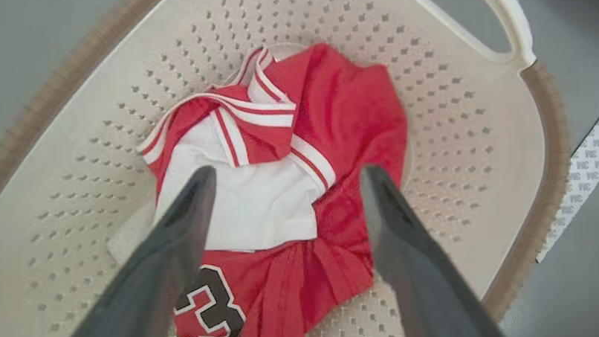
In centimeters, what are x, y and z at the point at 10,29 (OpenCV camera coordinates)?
(-22.1, -10.6, 25.9)

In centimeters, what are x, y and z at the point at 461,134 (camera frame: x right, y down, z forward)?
(8.7, -1.8, 19.7)

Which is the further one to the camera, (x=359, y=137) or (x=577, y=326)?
(x=577, y=326)

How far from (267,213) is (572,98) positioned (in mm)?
285

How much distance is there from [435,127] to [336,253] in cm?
9.3

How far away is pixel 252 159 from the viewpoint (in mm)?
208

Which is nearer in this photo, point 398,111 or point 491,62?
point 491,62

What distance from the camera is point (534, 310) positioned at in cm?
31.4

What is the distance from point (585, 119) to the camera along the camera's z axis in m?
0.31

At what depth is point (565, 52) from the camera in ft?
1.02

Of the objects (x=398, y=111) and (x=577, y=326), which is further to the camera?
(x=577, y=326)

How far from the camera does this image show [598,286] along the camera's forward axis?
1.038ft

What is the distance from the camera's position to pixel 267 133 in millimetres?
204

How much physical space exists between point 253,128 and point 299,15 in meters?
0.07

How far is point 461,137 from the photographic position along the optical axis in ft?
0.65

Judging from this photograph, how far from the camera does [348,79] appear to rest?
0.21 meters

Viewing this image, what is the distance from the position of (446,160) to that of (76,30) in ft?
0.94

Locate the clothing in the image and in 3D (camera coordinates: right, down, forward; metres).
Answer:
(337, 113), at (0.021, -0.032, 0.209)
